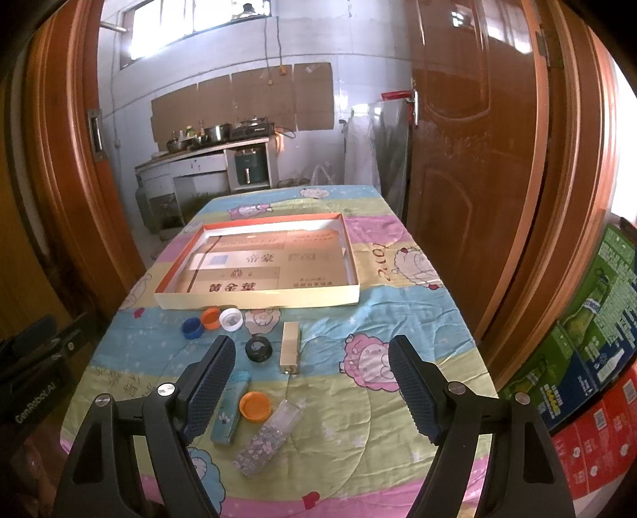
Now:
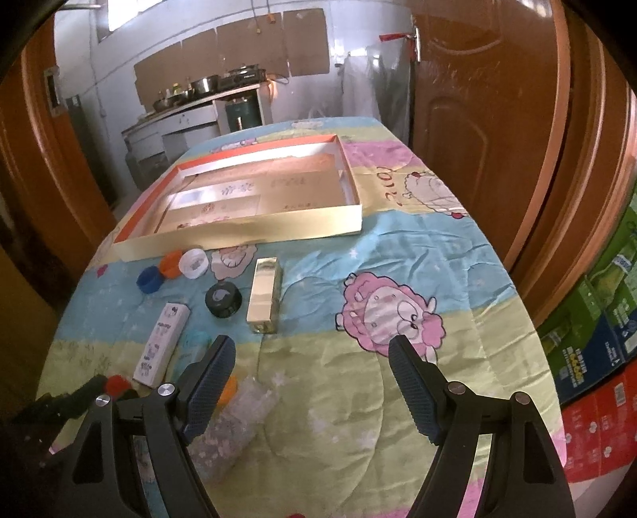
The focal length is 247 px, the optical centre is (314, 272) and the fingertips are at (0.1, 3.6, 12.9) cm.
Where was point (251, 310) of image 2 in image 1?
[282, 358]
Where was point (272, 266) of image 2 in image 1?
[295, 328]
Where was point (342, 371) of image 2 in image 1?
[343, 399]
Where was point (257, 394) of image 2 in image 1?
[289, 412]
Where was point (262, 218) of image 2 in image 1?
[285, 292]
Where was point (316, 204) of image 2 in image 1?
[325, 279]
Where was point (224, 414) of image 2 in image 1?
[266, 425]
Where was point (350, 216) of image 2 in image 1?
[350, 292]
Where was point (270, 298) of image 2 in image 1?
[295, 351]
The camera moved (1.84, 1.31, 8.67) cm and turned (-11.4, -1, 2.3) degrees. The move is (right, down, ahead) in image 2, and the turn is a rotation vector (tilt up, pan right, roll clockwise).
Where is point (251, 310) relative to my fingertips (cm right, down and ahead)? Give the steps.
In image 1: (282, 358)
Lens distortion: small
With the camera's turn undone = (282, 358) rotated by (11.4, 1, -2.3) degrees = (290, 307)
Disparity in x = 290 − 251 = 39 px
Pixels from centre = 290 − 314 = -24 px
Depth = (focal length × move right − pixels from centre × move ahead) ÷ disparity = (247 × 1.84 − (-24) × 8.67) ÷ 39 = (454.48 − (-208.08)) ÷ 39 = 662.56 ÷ 39 = 17.0 cm
Right of the camera = (x − centre x) × depth ÷ focal length = (251 − 314) × 17.0 ÷ 247 = -4.3 cm
Down from the camera = (y − centre y) × depth ÷ focal length = (310 − 272) × 17.0 ÷ 247 = 2.6 cm
From the fingertips = (right, down, depth) − fingertips = (-4.3, 2.6, 17.0) − (0.1, 3.6, 12.9) = (-4.4, -1.0, 4.1) cm
If I closed now, would that point be between the fingertips? no
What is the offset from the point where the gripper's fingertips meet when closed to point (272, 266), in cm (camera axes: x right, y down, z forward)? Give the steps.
In image 1: (295, 328)
Lens distortion: small
With the camera's turn undone = (295, 328) rotated by (11.4, 1, -2.3) degrees = (301, 279)
Disparity in x = 301 − 272 = 29 px
Pixels from centre = 301 − 314 = -13 px
Depth = (focal length × move right − pixels from centre × move ahead) ÷ disparity = (247 × 1.84 − (-13) × 8.67) ÷ 29 = (454.48 − (-112.71)) ÷ 29 = 567.19 ÷ 29 = 19.6 cm
Right of the camera = (x − centre x) × depth ÷ focal length = (272 − 314) × 19.6 ÷ 247 = -3.3 cm
Down from the camera = (y − centre y) × depth ÷ focal length = (266 − 272) × 19.6 ÷ 247 = -0.5 cm
From the fingertips = (right, down, depth) − fingertips = (-3.3, -0.5, 19.6) − (0.1, 3.6, 12.9) = (-3.4, -4.1, 6.7) cm
If I closed now, would that point be between the fingertips? no
